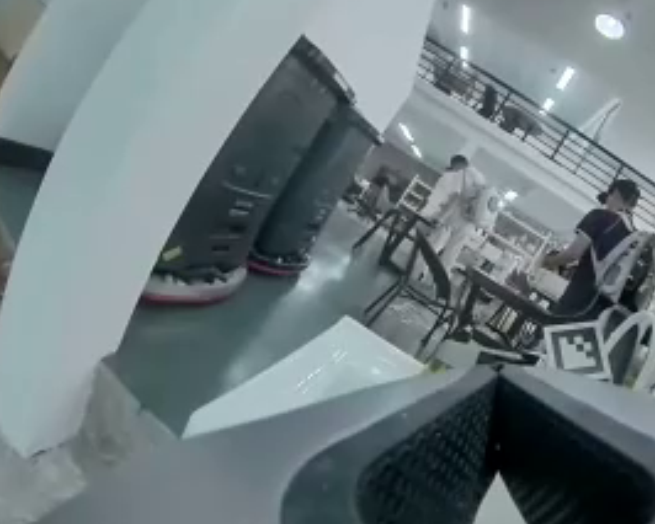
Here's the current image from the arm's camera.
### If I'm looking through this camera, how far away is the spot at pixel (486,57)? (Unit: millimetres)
Somewhere near 6171 millimetres.

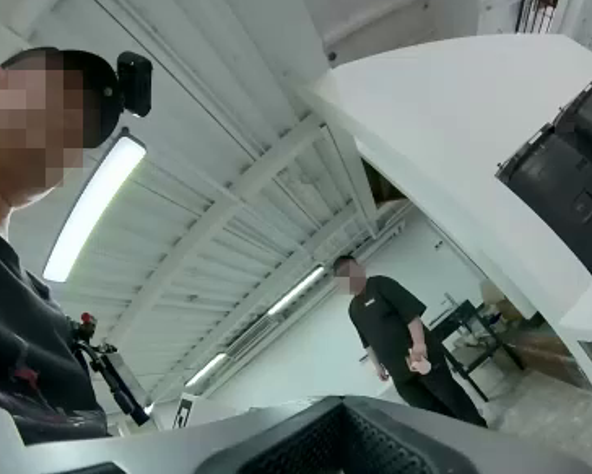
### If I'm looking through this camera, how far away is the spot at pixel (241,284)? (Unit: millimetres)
Somewhere near 3669 millimetres.

